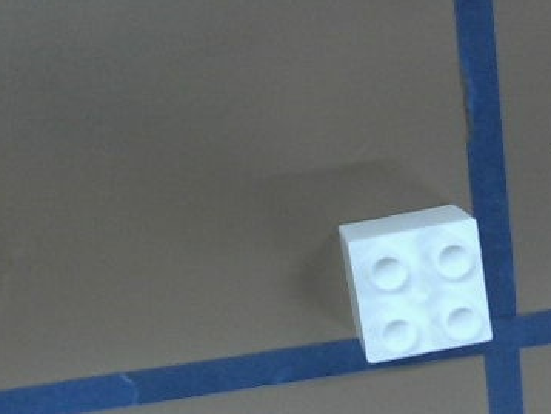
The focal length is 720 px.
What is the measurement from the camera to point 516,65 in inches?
7.27

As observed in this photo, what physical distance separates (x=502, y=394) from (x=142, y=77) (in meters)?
0.131

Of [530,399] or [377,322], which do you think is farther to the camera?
[530,399]

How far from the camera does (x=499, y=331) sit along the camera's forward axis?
197 millimetres

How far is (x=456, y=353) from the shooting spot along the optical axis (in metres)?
0.198

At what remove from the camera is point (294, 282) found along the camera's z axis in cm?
19.3

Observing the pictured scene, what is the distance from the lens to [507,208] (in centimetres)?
19.1

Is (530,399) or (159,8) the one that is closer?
(159,8)

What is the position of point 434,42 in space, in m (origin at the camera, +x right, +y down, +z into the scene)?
(0.041, -0.042, 0.183)

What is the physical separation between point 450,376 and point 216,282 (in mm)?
70

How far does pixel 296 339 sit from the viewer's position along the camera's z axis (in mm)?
195

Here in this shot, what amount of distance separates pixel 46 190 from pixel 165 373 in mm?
58

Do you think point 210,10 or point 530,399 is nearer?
point 210,10

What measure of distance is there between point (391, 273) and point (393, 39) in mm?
60

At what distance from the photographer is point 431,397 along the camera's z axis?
0.656 feet

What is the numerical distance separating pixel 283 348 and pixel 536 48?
4.08 inches

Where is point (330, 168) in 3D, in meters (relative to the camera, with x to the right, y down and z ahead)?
(0.014, -0.010, 0.188)

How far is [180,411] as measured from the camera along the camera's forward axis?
198 mm

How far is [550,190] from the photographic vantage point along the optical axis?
19.1 cm

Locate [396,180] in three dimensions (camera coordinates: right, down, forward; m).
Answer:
(0.032, -0.007, 0.189)

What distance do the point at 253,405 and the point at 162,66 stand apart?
0.095m
